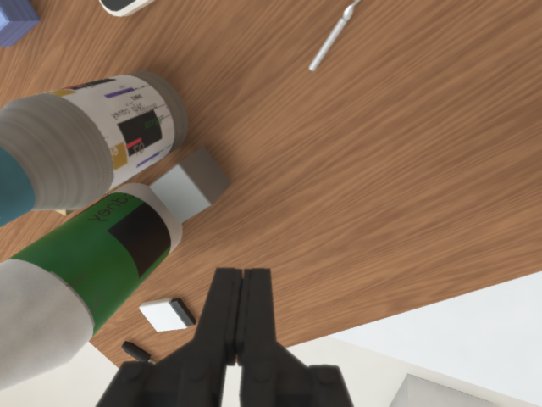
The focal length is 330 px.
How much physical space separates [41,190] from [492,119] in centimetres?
18.6

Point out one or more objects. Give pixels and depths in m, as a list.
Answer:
- plug (168, 314): 0.279 m
- block (191, 185): 0.176 m
- bottle (85, 141): 0.126 m

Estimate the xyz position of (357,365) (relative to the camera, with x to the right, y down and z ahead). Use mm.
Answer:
(312, 583, 1169)

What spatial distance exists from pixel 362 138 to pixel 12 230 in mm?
327

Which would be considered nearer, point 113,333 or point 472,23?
point 472,23

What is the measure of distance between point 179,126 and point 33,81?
11.3 cm

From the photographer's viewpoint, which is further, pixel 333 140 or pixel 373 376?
pixel 373 376

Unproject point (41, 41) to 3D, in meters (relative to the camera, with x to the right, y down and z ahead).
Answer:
(-0.138, -0.097, 0.195)

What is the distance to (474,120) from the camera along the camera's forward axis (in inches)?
5.69

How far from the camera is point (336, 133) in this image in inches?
6.55

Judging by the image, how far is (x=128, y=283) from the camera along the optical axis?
7.31 inches

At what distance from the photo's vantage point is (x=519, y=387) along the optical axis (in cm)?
20.9

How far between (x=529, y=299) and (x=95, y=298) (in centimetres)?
23.1

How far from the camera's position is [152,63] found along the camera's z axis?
0.18 meters

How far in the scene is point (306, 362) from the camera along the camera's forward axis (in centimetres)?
125.0

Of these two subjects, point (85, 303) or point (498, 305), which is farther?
point (498, 305)

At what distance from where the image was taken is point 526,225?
15.9 centimetres

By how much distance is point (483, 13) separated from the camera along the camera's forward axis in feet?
0.41
